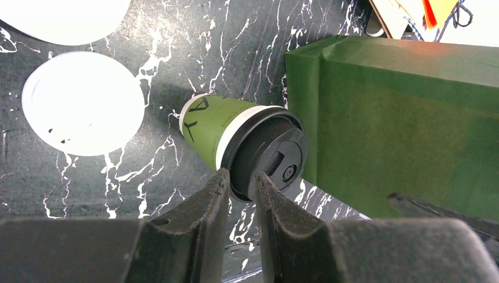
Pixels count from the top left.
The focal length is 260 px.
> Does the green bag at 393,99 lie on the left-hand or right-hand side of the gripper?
right
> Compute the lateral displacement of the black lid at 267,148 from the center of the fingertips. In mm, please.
right 19
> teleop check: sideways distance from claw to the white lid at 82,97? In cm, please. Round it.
left 13
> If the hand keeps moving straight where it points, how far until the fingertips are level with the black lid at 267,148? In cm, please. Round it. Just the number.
3
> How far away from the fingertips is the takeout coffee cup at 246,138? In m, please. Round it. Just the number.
0.05
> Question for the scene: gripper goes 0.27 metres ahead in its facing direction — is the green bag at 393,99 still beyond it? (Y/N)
N
